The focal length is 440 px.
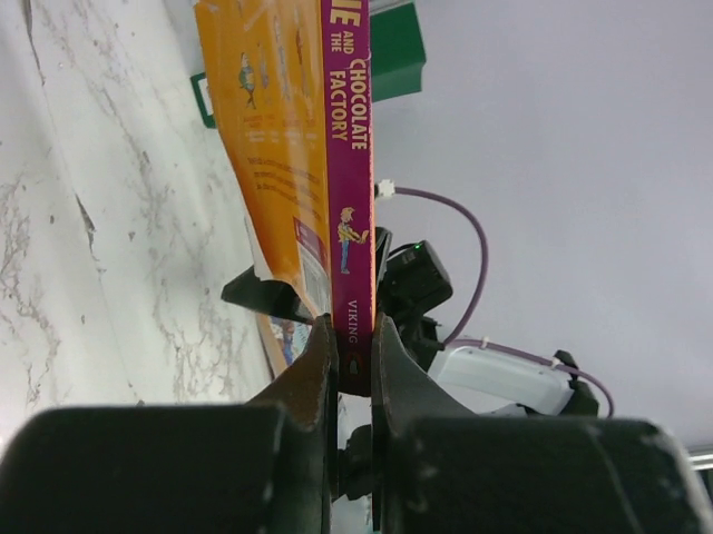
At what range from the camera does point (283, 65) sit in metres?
0.130

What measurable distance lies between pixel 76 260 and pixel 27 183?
0.065 metres

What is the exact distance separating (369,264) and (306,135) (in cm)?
4.4

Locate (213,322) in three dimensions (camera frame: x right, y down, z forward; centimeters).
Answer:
(-17.8, 6.3, 51.8)

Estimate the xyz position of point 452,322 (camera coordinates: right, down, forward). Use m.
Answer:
(0.186, 0.110, 0.906)

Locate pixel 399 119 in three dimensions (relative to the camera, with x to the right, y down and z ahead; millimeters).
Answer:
(72, -299, 871)

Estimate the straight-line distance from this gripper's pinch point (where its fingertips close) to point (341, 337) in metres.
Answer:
0.029

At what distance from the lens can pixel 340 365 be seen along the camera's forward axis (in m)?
0.097

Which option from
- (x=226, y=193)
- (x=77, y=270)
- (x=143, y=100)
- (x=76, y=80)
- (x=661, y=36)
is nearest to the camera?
(x=77, y=270)

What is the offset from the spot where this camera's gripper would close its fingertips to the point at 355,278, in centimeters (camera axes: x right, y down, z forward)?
(0.0, -1.6, -3.2)

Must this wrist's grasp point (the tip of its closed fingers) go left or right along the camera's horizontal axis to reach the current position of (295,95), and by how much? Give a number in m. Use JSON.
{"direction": "left", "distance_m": 0.018}

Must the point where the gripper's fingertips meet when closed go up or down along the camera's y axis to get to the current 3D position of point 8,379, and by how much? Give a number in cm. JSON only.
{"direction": "down", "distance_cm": 5.1}

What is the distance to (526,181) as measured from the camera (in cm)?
85.4

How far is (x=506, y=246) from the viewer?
874mm

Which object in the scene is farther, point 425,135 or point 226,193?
point 425,135

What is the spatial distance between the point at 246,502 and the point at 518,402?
57.3 cm

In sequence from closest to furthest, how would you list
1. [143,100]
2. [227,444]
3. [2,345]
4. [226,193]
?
1. [227,444]
2. [2,345]
3. [143,100]
4. [226,193]

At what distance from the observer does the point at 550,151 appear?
841 mm

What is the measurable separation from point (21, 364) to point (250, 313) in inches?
13.61

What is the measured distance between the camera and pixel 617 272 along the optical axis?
2.787ft

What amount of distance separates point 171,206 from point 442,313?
1.938ft

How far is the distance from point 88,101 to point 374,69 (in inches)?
13.20

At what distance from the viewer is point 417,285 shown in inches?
19.06

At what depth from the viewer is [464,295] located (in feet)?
2.946

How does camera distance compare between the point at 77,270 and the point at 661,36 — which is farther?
the point at 661,36

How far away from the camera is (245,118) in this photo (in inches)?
6.42

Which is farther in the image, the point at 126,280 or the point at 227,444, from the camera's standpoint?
the point at 126,280
